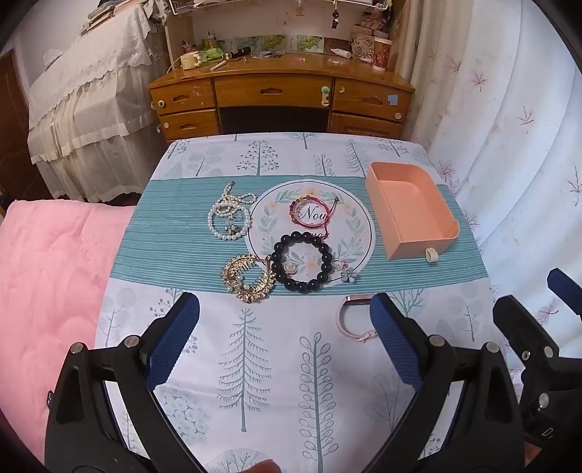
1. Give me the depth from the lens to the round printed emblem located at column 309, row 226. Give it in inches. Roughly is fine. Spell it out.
Thirteen inches
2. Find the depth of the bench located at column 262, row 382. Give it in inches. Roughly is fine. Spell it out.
Eight inches
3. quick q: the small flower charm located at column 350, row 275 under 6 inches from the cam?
Nope
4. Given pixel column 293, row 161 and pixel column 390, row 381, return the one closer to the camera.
Pixel column 390, row 381
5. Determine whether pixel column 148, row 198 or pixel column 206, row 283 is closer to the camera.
Pixel column 206, row 283
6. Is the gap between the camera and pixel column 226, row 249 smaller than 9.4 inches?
Nope
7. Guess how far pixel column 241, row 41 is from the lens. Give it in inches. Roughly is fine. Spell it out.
Thirty-nine inches
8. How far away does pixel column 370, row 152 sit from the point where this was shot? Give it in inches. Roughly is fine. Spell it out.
Eighteen inches
